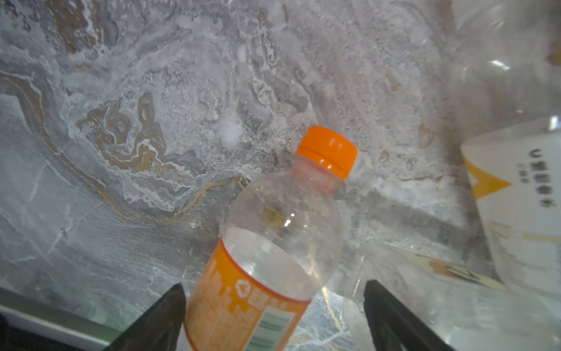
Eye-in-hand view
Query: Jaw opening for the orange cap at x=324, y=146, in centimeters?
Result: 1.6
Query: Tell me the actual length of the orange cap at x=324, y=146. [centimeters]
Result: 2.8
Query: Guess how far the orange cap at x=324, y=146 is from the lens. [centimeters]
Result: 9.5
